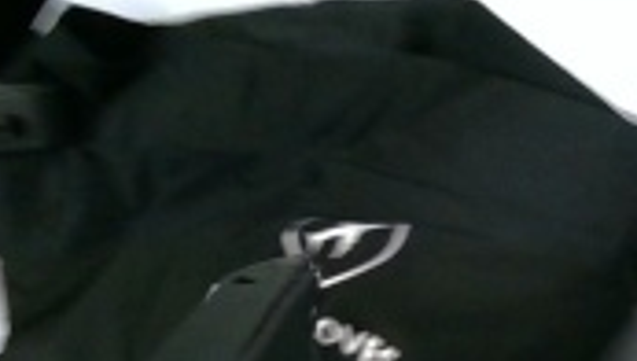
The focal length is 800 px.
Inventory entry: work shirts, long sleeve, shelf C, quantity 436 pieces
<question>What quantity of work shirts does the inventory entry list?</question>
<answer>The entry lists 436 pieces.</answer>
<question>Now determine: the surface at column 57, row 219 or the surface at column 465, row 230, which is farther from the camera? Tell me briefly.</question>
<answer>The surface at column 57, row 219 is deeper.</answer>
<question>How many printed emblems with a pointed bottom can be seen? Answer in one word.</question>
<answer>One</answer>
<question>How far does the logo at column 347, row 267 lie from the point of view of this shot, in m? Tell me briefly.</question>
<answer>Maybe 0.201 metres.</answer>
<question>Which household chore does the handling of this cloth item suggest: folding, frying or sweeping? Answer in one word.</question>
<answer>Folding</answer>
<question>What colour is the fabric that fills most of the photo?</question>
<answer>The fabric is black.</answer>
